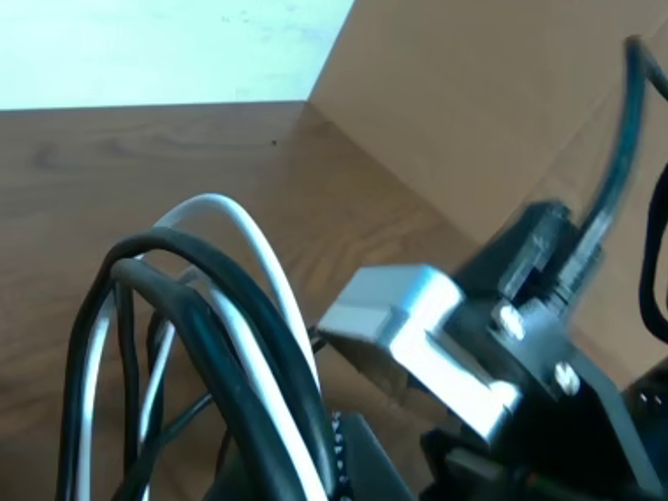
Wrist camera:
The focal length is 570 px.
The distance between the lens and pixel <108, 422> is 39 centimeters.
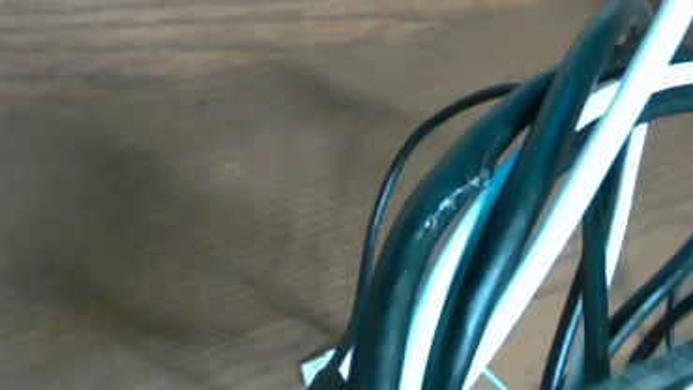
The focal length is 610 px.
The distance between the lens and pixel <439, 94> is 35 centimeters.
